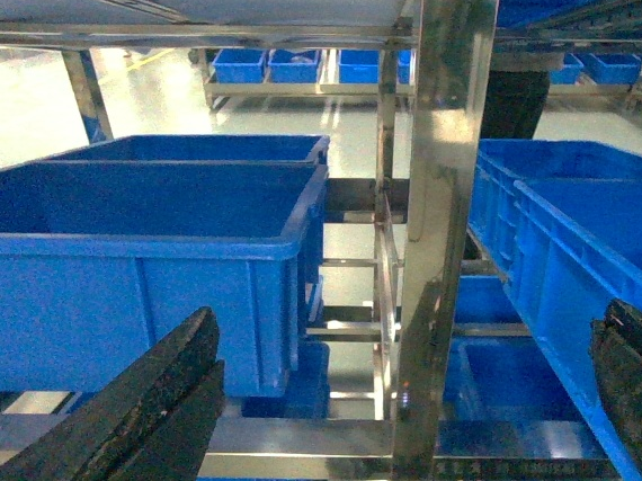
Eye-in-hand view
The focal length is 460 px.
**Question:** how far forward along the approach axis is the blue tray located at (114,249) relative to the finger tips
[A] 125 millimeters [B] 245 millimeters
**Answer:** [B] 245 millimeters

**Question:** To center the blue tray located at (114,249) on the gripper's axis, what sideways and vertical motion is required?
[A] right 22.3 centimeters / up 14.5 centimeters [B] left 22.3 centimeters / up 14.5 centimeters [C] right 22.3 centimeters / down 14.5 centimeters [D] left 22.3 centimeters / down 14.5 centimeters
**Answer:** [D] left 22.3 centimeters / down 14.5 centimeters

